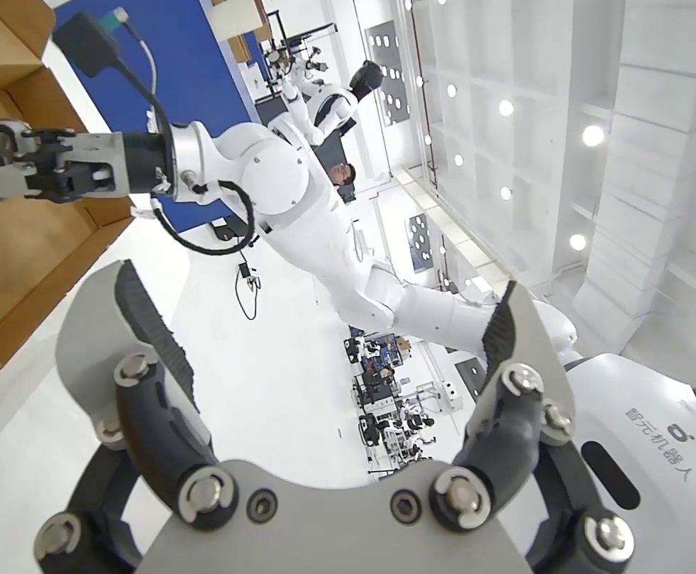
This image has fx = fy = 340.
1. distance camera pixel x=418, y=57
around 642.4 cm
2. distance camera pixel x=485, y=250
around 635.1 cm
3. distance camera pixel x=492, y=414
around 8.0 cm
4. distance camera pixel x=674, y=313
around 363.6 cm
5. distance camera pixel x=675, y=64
around 253.3 cm
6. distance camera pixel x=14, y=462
around 27.1 cm
